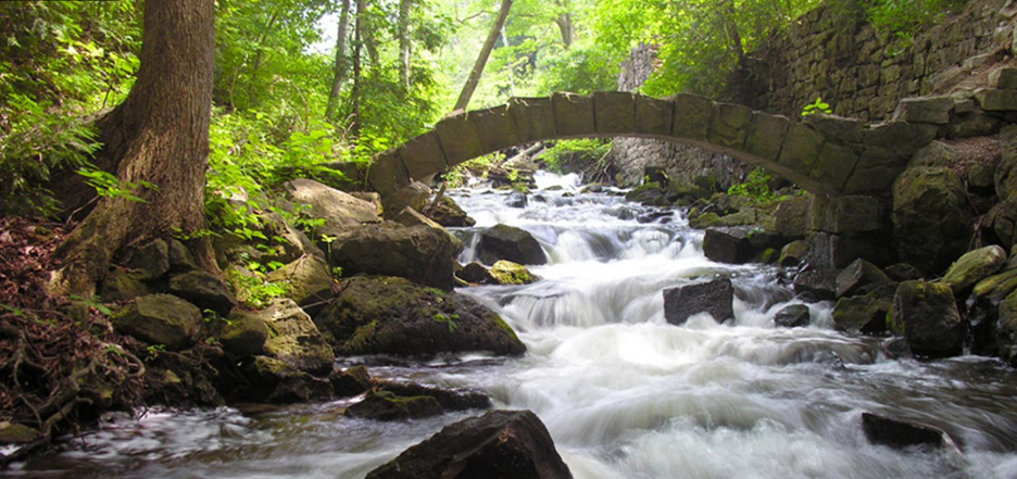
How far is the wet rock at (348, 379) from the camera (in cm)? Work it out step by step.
Edge pixels: (332, 387), (370, 375)
True size ~ 30.0 cm
Apparent size = sqrt((370 - 332)**2 + (387 - 375)**2) = 40 px
Focal length ~ 640 px
Depth = focal length * true size / apparent size = 640 * 30.0 / 40 = 480.0 cm
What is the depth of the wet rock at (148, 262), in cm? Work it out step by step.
Edge pixels: (127, 264), (170, 263)
True size ~ 30.5 cm
Apparent size = sqrt((170 - 127)**2 + (264 - 263)**2) = 43 px
Depth = focal length * true size / apparent size = 640 * 30.5 / 43 = 454.0 cm
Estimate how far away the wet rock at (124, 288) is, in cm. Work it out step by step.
Edge pixels: (98, 290), (151, 290)
True size ~ 35.0 cm
Apparent size = 151 - 98 = 53 px
Depth = focal length * true size / apparent size = 640 * 35.0 / 53 = 422.6 cm
